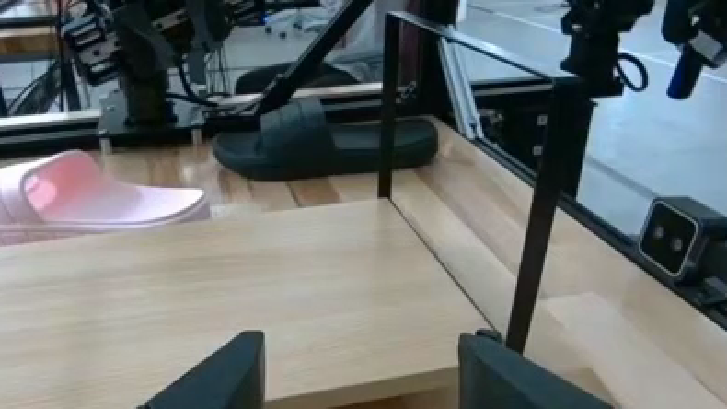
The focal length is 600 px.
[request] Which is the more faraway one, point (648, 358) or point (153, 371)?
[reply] point (648, 358)
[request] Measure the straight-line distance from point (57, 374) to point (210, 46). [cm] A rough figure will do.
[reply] 37 cm
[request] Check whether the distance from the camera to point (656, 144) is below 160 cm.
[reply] no
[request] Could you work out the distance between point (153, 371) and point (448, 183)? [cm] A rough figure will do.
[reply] 39 cm
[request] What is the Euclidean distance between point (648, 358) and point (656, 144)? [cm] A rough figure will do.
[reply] 334 cm
